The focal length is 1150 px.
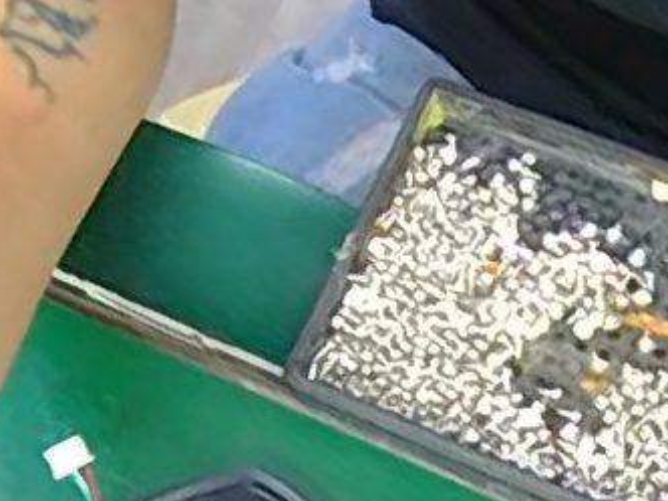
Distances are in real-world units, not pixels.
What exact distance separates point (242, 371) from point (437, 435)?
59mm

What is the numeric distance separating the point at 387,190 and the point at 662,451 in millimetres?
93

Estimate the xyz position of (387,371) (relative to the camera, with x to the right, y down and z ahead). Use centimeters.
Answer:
(1.3, 2.9, 28.0)

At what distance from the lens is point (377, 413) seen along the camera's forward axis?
276mm

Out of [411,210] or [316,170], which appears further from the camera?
[316,170]

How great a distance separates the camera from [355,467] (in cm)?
28.6

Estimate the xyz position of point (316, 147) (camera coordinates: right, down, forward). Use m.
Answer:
(-0.007, -0.043, 0.482)

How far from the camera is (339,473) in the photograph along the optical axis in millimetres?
285

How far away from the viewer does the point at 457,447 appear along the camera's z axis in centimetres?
27.1

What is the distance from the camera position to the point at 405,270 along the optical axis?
289 millimetres

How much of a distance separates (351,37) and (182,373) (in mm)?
238

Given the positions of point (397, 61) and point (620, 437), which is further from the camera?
point (397, 61)

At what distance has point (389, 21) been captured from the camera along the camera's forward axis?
49.2 centimetres

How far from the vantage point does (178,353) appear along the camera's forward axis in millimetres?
309

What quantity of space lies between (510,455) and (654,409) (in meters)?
0.037

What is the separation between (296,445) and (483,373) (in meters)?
0.050

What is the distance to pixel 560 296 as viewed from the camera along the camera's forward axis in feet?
0.930

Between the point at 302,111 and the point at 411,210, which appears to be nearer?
the point at 411,210

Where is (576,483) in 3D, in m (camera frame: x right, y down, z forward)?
(0.057, 0.054, 0.266)

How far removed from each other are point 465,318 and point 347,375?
3.2 cm

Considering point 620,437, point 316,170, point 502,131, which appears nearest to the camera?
point 620,437

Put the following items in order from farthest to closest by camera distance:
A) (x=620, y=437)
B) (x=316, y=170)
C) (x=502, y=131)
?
(x=316, y=170) → (x=502, y=131) → (x=620, y=437)

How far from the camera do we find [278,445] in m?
0.288
